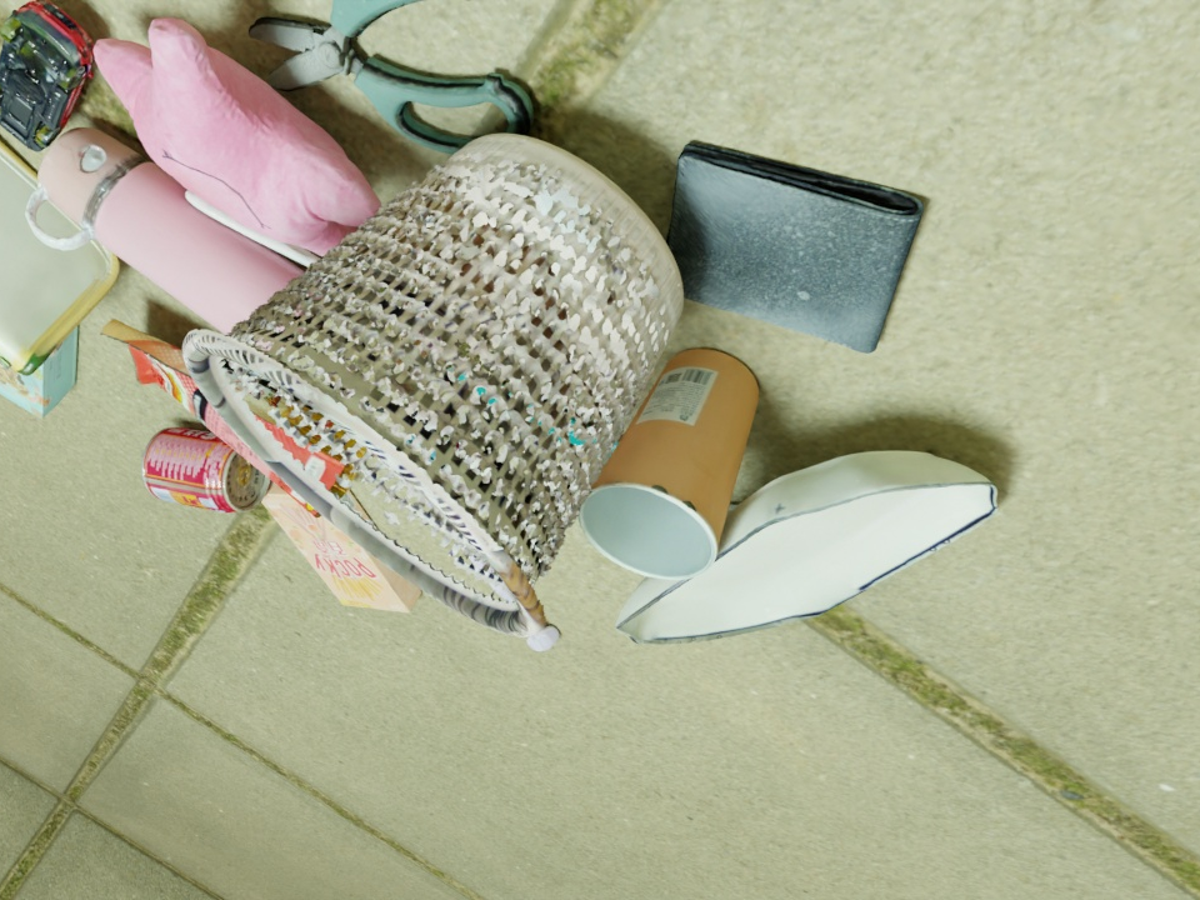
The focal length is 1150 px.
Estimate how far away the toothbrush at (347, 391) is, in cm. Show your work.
Opposite edges: (237, 354), (435, 411)
Real span across the view: about 15.7 cm
Span in the image = sqrt((435 - 237)^2 + (411 - 354)^2) = 206 px
Depth = focal length * real span / span in the image = 1150 * 15.7 / 206 = 87.6 cm
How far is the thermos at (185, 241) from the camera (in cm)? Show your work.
Opposite edges: (45, 150), (269, 300)
Real span across the view: about 17.7 cm
Span in the image = sqrt((269 - 45)^2 + (300 - 150)^2) = 270 px
Depth = focal length * real span / span in the image = 1150 * 17.7 / 270 = 75.4 cm
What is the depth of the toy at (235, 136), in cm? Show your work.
Opposite edges: (103, 40), (344, 237)
Real span across the view: about 18.2 cm
Span in the image = sqrt((344 - 103)^2 + (237 - 40)^2) = 311 px
Depth = focal length * real span / span in the image = 1150 * 18.2 / 311 = 67.3 cm
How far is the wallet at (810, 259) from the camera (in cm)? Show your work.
Opposite edges: (672, 205), (902, 274)
Real span across the view: about 12.3 cm
Span in the image = sqrt((902 - 672)^2 + (274 - 205)^2) = 240 px
Depth = focal length * real span / span in the image = 1150 * 12.3 / 240 = 58.9 cm
